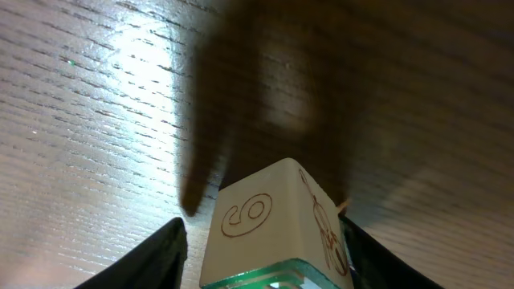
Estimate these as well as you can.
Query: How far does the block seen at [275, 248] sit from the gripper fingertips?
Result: 0.038m away.
